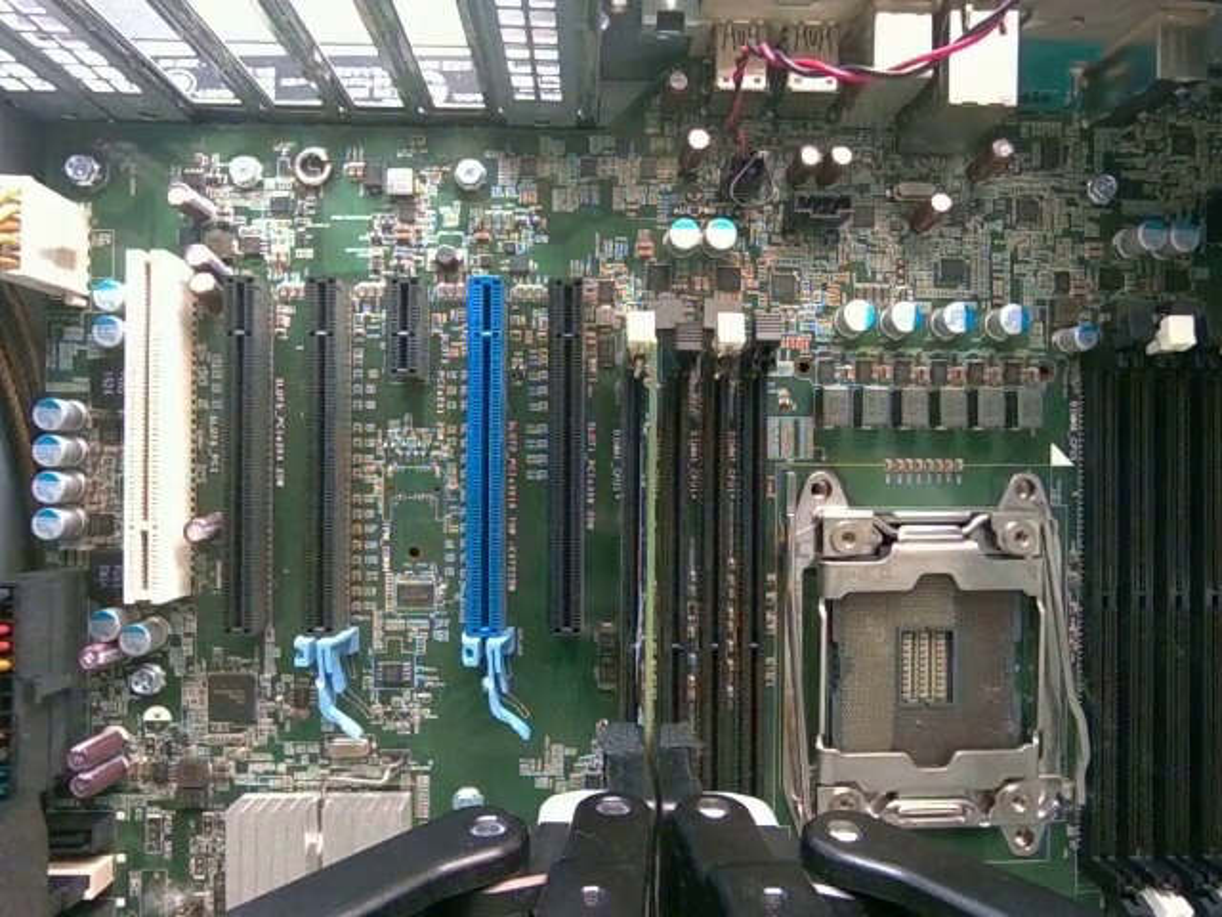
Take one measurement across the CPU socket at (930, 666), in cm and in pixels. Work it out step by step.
True size ≈ 8.3 cm
Edge pixels: (930, 511), (930, 826)
Size in pixels = 826 - 511 = 315 px
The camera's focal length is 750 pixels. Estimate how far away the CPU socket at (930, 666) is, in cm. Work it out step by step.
Depth = focal length * true size / size in pixels = 750 * 8.3 / 315 = 19.8 cm
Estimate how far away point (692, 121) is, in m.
0.199
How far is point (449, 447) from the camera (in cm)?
19.7
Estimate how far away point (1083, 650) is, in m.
0.201
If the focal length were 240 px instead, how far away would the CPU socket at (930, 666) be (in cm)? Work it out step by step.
Depth = focal length * true size / size in pixels = 240 * 8.3 / 315 = 6.3 cm
